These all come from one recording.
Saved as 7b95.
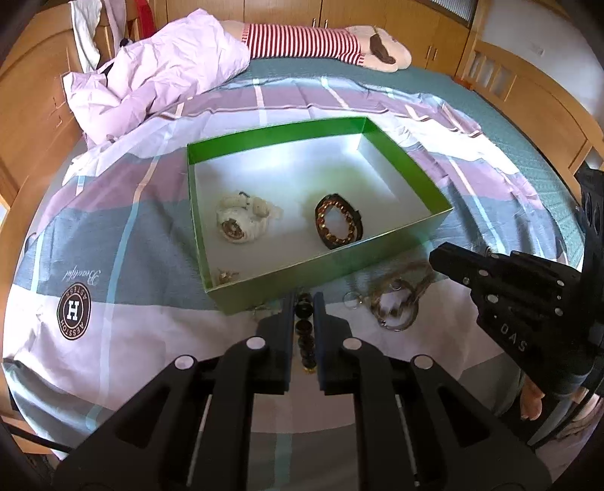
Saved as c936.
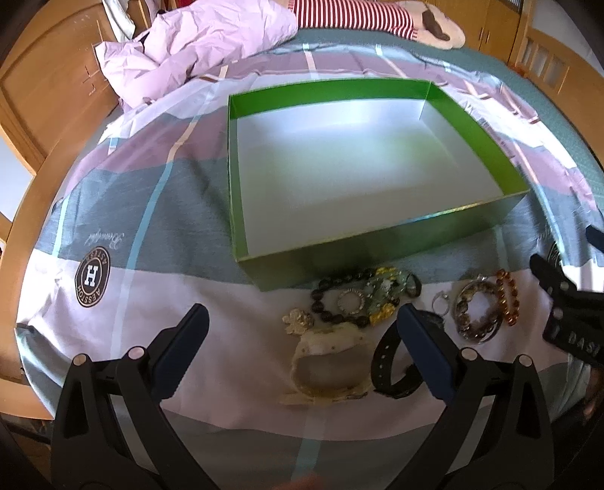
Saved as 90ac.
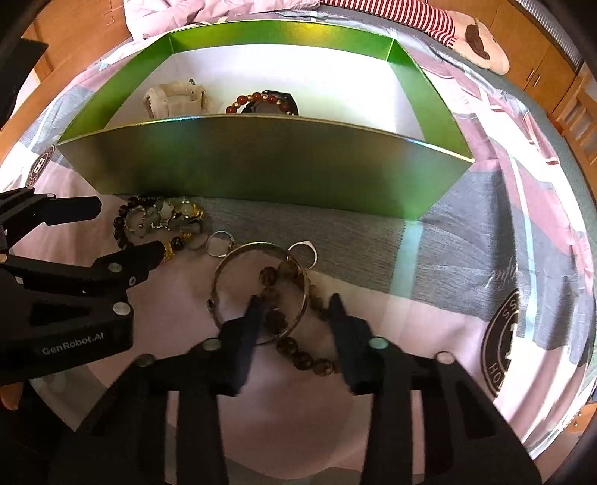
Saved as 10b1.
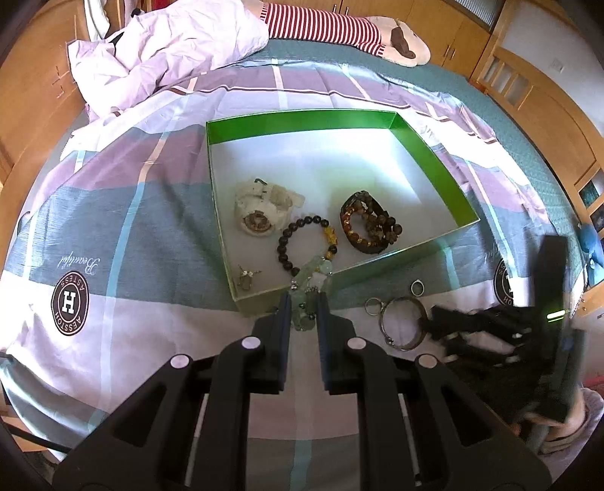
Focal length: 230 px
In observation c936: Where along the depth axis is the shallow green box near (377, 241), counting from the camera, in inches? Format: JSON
{"result_in": 5.7}
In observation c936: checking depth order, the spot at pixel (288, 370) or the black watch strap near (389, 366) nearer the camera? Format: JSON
{"result": "black watch strap near (389, 366)"}
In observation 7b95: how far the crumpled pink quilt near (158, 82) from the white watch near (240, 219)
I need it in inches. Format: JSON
{"result_in": 19.1}
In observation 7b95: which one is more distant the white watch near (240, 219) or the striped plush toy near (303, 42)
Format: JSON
{"result": "striped plush toy"}
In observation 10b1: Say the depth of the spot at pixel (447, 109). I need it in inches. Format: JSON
{"result_in": 19.9}
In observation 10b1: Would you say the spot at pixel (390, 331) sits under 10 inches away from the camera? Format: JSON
{"result": true}
